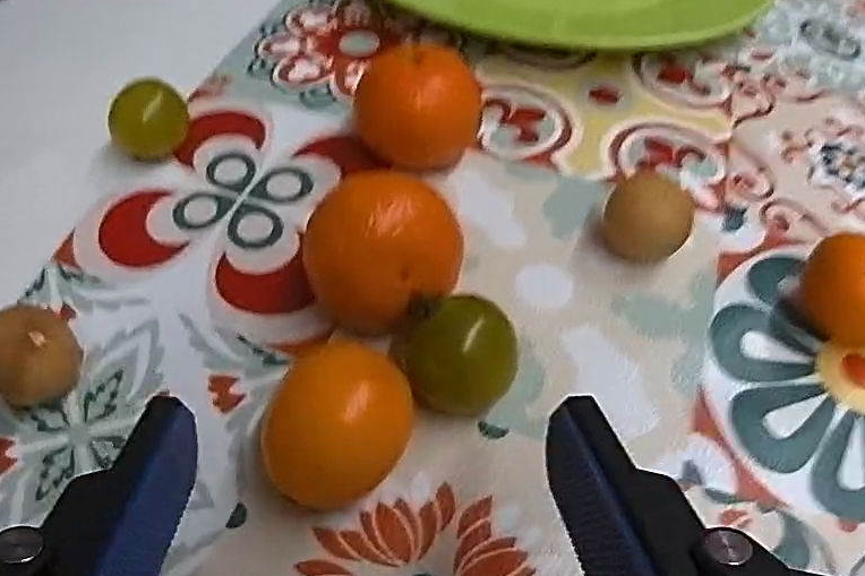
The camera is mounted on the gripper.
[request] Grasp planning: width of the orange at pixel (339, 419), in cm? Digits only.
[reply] 3.0
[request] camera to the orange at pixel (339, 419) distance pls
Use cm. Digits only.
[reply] 14.1
